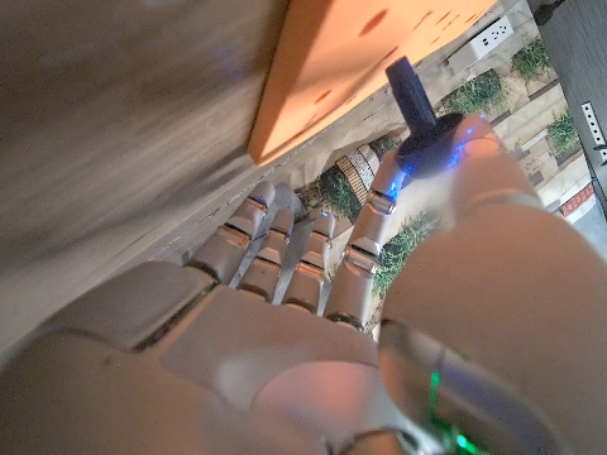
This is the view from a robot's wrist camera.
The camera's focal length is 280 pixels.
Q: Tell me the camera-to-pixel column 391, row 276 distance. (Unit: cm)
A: 64.1
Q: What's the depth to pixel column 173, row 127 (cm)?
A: 8.4
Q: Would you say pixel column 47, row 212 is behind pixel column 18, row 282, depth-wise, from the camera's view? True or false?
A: false
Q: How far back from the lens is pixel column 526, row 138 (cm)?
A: 77.8
